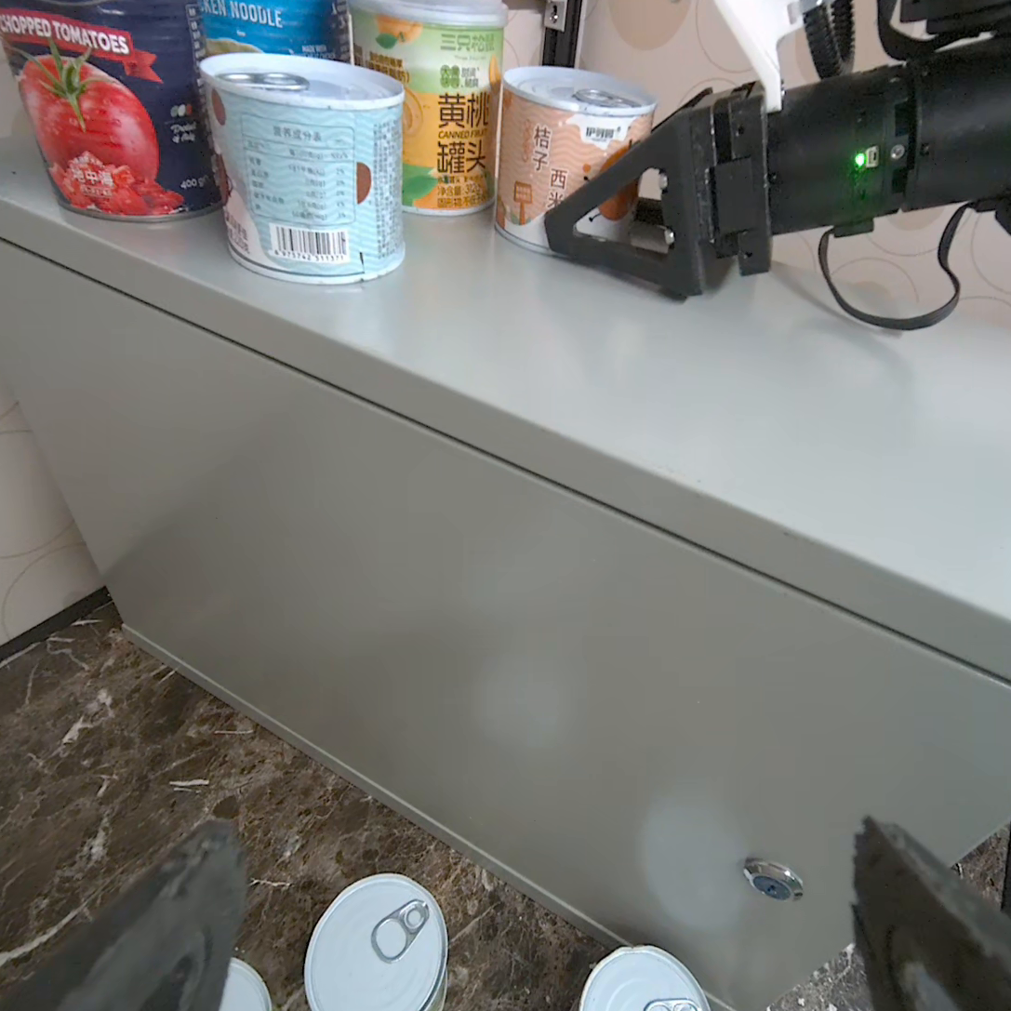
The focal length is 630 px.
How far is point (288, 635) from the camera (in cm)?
37.6
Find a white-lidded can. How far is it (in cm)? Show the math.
Pixel: (374, 963)
Edge pixels: (305, 965), (445, 965)
Apparent span = 445 - 305 = 140 px
True span: about 7.4 cm
Depth = focal length * true span / apparent span = 630 * 7.4 / 140 = 33.3 cm
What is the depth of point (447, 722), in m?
0.345
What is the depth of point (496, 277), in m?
0.282
